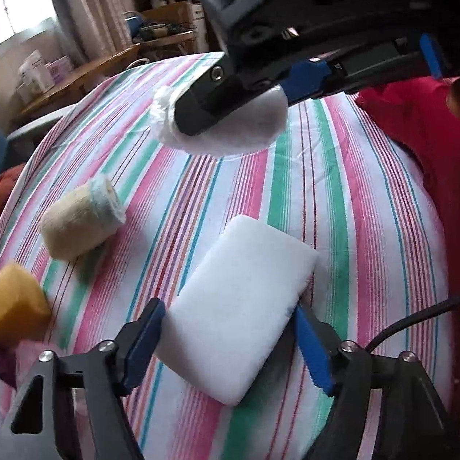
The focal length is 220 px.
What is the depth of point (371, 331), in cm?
10.5
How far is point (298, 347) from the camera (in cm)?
10.9
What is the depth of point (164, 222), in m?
0.163
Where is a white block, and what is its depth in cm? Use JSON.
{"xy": [232, 309], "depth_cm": 10.6}
